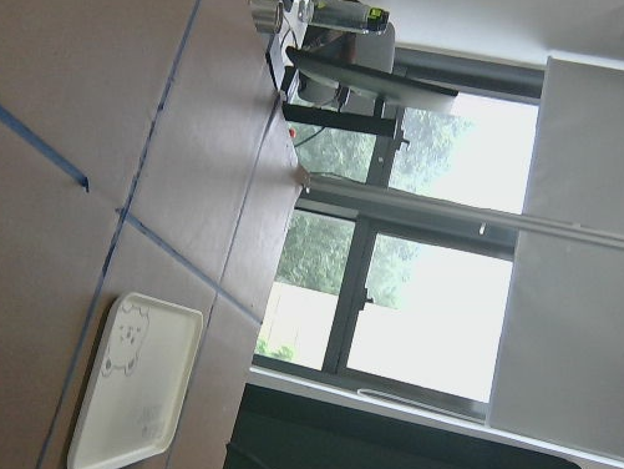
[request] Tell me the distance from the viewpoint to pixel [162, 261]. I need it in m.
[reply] 0.796 m.
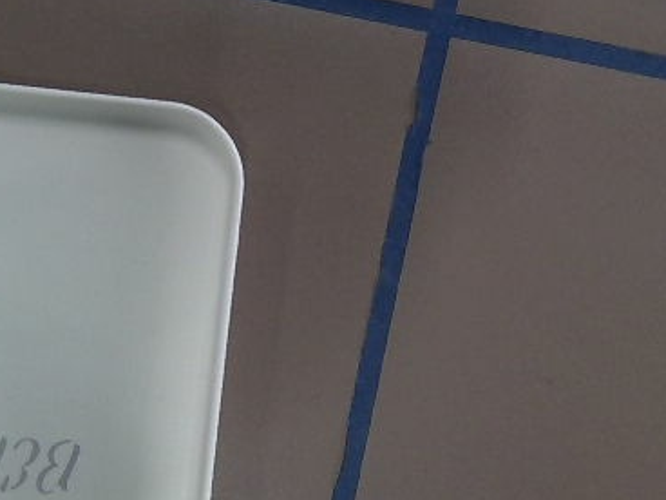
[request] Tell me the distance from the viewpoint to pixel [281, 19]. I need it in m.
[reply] 0.360 m.
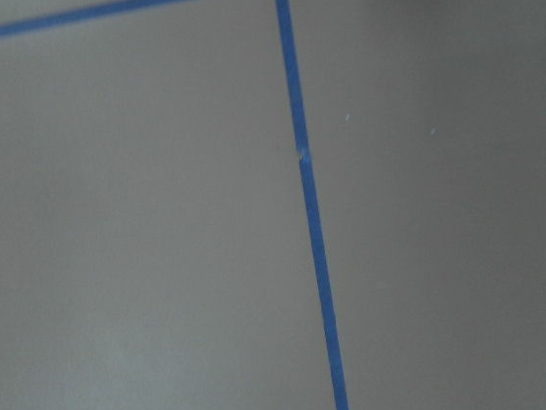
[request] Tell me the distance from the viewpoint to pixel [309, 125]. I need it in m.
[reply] 0.354 m.
